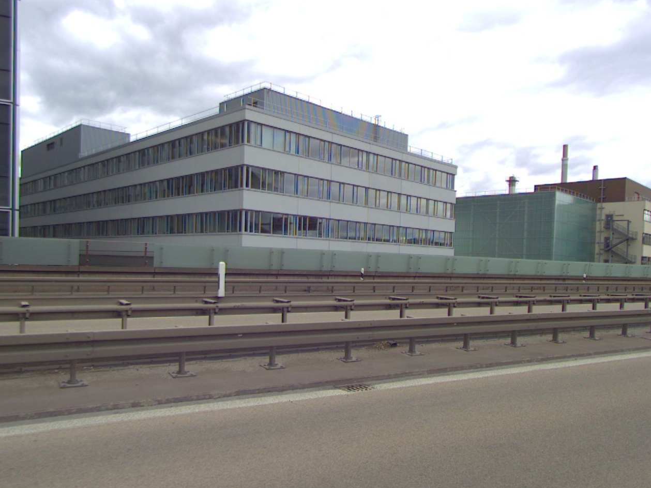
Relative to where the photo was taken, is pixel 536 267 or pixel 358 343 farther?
pixel 536 267

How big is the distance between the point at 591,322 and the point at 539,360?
4.55 m

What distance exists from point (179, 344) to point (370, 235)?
167ft

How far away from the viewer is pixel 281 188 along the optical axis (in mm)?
46794

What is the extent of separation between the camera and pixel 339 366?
7.30 m

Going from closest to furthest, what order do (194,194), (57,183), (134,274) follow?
(134,274)
(194,194)
(57,183)

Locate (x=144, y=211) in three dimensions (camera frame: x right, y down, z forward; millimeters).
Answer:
(-19885, -3423, 54956)

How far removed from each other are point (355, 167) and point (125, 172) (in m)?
26.6

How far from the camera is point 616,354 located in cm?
958

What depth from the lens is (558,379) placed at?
722cm

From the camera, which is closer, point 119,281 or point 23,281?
point 23,281

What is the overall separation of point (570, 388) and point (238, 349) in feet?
15.1

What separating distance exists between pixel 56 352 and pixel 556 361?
7.59 meters

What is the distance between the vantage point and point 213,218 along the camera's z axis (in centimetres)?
4841

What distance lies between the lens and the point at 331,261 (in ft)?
87.5

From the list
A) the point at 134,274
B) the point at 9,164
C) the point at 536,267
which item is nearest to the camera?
the point at 134,274

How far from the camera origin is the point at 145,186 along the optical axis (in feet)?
186

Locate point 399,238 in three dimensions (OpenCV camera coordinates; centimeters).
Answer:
(867, -62, 6071)

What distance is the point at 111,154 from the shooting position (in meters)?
61.0

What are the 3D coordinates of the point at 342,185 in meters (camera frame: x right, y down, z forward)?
(1.63, -5.78, 53.16)

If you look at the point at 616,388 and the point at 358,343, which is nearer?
the point at 616,388

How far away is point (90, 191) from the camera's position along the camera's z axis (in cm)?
6572

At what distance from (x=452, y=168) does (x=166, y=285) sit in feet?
178
